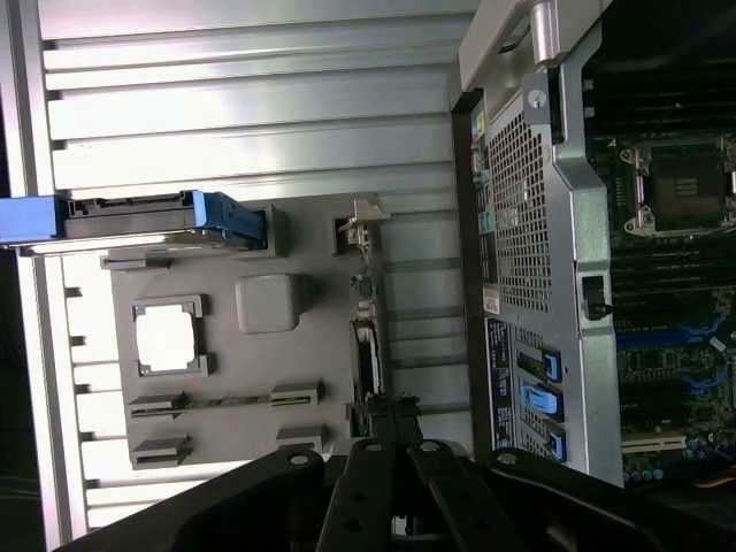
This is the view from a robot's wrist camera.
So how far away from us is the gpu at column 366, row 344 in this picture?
It's about 29.2 cm away.
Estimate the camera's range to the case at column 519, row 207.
About 27.0 cm.
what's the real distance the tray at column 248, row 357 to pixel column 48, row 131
24.8 cm or so.
